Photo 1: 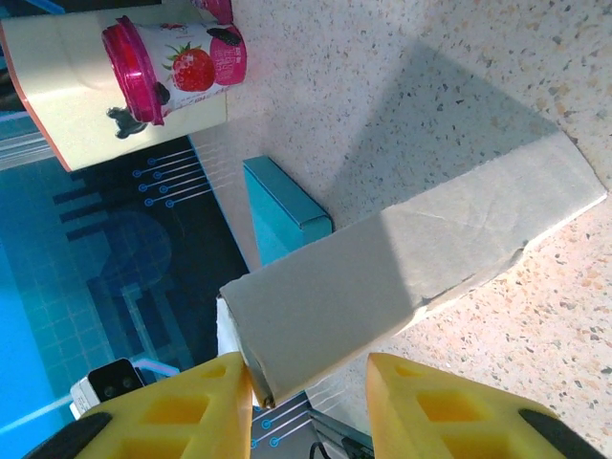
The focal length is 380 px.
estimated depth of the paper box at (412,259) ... 0.097 meters
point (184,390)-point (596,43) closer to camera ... Point (184,390)
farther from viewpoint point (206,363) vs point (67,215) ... Point (67,215)
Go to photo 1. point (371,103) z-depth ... 0.219 meters
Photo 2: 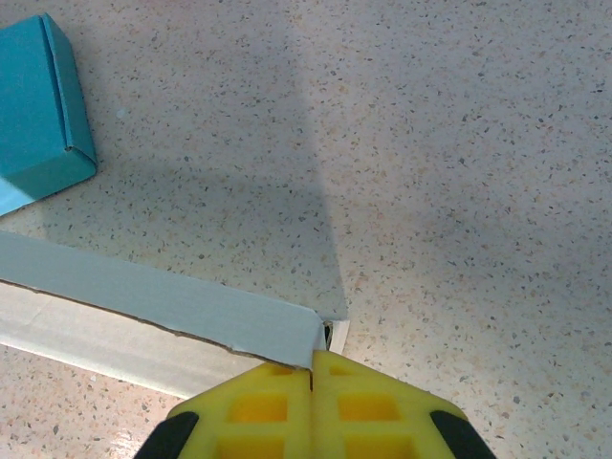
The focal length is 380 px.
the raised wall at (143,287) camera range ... 0.093 meters
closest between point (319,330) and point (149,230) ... Point (319,330)
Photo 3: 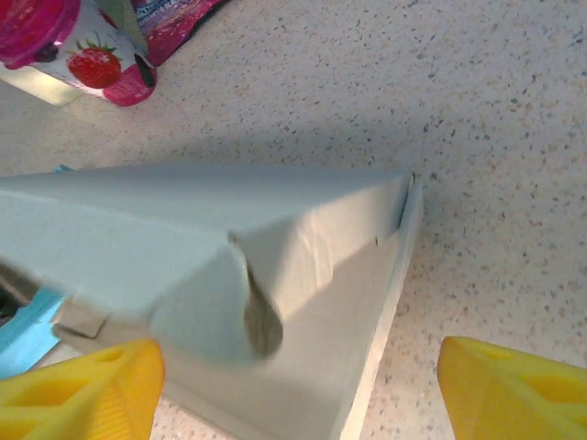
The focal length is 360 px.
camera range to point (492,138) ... 0.198 meters
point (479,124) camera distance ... 0.203 meters
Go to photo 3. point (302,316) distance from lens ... 0.205 meters
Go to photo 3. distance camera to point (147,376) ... 0.086 meters
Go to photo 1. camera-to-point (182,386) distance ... 0.073 meters
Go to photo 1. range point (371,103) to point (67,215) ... 0.757 meters
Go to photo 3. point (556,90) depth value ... 0.189 meters
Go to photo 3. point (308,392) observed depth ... 0.193 meters
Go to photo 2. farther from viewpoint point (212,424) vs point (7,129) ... Point (7,129)
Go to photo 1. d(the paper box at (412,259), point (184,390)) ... 0.061 meters
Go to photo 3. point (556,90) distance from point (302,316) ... 0.184 meters
